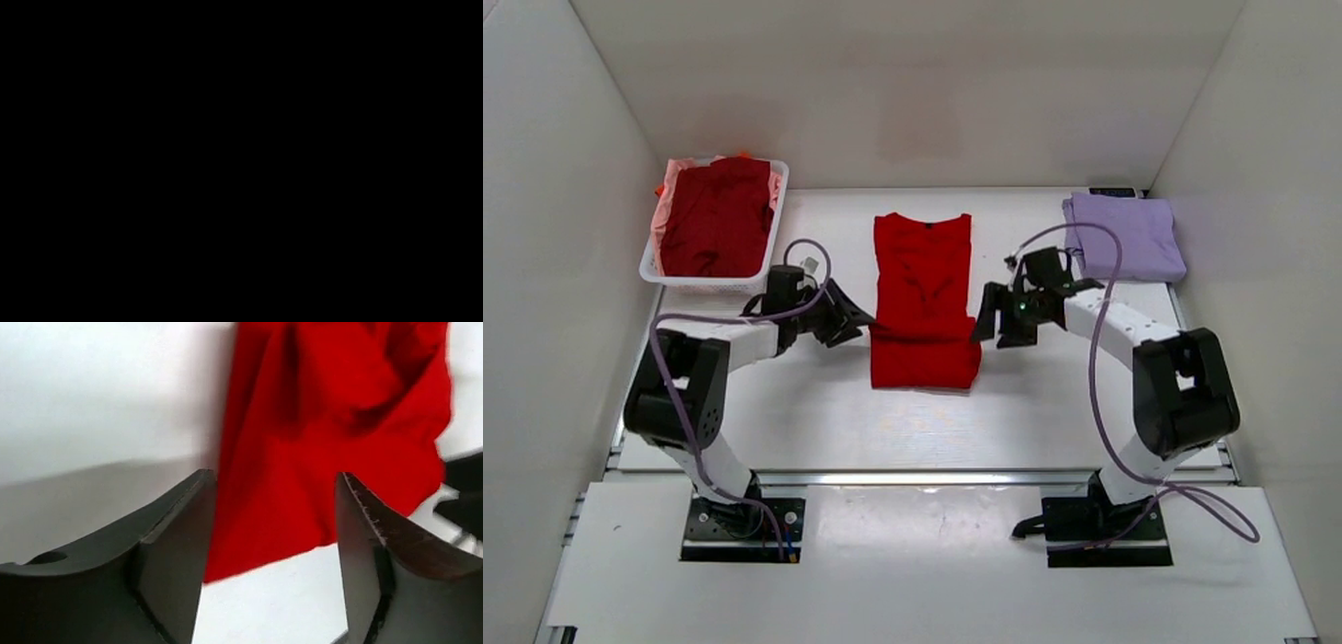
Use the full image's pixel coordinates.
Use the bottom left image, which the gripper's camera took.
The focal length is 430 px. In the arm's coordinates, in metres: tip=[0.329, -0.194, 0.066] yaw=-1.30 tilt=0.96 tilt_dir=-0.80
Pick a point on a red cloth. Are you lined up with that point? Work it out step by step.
Red cloth: pixel (341, 363)
Where the gripper would land, going straight down: (177, 435)
Offset right in the picture ≈ 0.074 m
Offset up in the picture ≈ 0.019 m
Picture right, in the arm's axes = (cos(yaw), sin(yaw)) = (cos(-1.30), sin(-1.30)) = (0.267, -0.964)
Picture up, in the arm's axes = (-sin(yaw), cos(yaw)) = (0.964, 0.267)
Move = offset right × picture right + offset up × picture up = 0.074 × (0.267, -0.964) + 0.019 × (0.964, 0.267) = (0.038, -0.066) m
Target = tip + move = (0.329, -0.194) + (0.038, -0.066) = (0.367, -0.260) m
Length of the move = √(0.038² + (-0.066)²) = 0.076 m
Lined up (within 0.02 m)? 0.076 ≥ 0.02, so no
